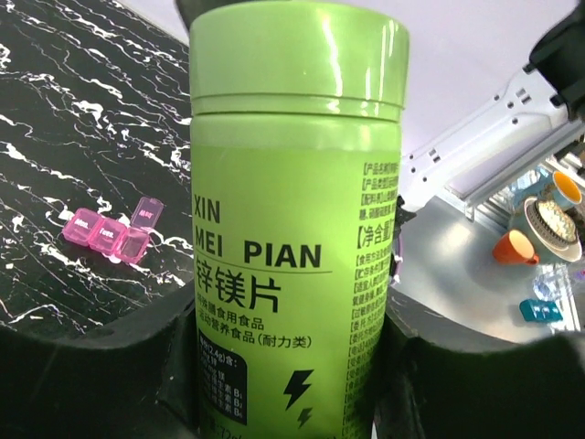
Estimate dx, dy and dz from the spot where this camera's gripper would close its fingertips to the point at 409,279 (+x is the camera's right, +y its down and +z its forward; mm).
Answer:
(198, 77, 456)

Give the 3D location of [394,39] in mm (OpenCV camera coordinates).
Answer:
(19, -35, 67)

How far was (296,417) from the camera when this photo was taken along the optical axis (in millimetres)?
81

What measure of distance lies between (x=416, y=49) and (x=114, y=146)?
53.5 centimetres

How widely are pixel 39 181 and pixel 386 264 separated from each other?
483 mm

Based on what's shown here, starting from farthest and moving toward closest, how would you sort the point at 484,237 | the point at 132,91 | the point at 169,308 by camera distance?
the point at 484,237
the point at 132,91
the point at 169,308

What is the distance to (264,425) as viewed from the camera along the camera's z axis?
82 mm

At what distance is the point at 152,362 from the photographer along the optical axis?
68mm

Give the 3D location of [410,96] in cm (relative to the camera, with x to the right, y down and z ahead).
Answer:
(23.2, -25.0, 70.3)

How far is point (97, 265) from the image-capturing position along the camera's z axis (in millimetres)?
408

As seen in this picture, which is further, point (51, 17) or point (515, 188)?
point (515, 188)

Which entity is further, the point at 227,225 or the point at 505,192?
the point at 505,192

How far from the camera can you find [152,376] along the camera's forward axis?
68 mm

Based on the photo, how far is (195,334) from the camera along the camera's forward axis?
0.095 m

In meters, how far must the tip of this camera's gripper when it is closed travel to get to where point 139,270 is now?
0.334

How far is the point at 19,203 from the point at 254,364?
0.456 m

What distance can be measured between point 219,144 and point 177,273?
40.4 cm

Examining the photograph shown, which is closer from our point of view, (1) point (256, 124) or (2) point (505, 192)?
(1) point (256, 124)

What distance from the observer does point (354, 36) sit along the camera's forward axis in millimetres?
62

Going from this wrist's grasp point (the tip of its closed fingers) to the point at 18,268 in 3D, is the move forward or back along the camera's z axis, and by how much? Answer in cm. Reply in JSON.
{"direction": "forward", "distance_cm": 22.4}

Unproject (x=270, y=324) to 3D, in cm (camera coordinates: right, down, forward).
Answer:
(-0.5, 2.1, 7.4)

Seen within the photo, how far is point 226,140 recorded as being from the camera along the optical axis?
0.067 metres

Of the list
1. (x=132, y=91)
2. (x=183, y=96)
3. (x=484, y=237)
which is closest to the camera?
(x=132, y=91)

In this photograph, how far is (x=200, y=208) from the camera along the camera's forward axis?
7.6cm

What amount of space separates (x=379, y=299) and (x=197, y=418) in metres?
0.062

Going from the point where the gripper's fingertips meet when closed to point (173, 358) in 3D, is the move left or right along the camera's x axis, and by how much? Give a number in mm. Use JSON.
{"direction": "left", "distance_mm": 25}

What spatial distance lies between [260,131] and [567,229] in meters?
0.872
